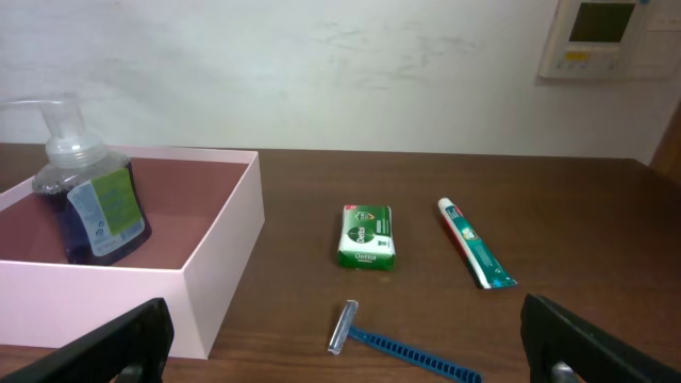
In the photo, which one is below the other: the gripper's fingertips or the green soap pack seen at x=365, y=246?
The gripper's fingertips

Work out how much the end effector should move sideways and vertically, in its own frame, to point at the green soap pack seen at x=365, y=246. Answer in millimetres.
right 26, down 123

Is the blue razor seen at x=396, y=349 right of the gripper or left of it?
right

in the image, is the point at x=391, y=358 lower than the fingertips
Yes

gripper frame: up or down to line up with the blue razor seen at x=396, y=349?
down

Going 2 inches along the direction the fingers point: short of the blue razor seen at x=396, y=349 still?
Yes

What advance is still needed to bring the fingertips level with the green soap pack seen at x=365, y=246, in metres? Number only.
0.220

